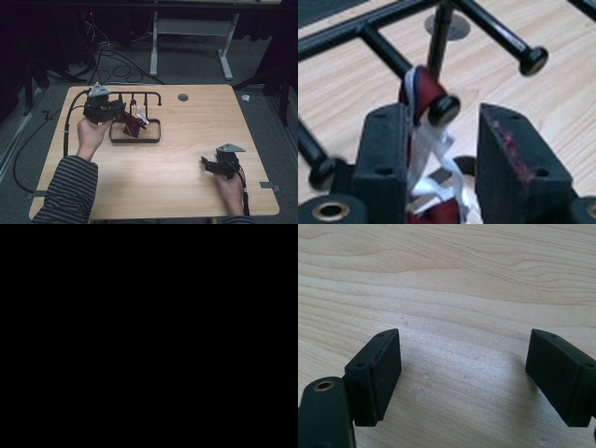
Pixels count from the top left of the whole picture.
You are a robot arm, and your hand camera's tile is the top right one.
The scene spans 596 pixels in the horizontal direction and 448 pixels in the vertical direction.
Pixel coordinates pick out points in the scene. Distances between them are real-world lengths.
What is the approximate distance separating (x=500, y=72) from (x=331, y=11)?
1167 millimetres

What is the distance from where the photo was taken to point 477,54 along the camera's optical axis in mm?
456

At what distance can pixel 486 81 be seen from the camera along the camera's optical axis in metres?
0.43

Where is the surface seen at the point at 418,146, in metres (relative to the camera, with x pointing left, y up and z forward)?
(0.011, -0.013, 0.166)

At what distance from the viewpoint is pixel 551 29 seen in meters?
0.50

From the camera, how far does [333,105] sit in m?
0.39

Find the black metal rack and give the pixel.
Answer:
(303, 50)

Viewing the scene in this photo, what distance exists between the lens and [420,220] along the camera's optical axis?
22.2cm

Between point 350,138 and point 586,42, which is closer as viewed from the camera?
point 350,138

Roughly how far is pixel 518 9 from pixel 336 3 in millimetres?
1126

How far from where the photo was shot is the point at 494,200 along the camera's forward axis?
95mm

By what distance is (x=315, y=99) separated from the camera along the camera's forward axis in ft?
1.27

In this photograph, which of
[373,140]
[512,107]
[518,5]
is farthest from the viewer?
[518,5]

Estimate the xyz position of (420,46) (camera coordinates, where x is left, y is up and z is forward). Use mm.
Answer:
(28, 66, 453)

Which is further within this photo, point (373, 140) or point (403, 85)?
point (403, 85)

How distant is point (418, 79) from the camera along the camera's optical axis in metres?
0.15

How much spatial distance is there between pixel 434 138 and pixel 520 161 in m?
0.08

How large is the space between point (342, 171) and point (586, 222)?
0.06 m

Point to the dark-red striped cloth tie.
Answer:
(428, 91)
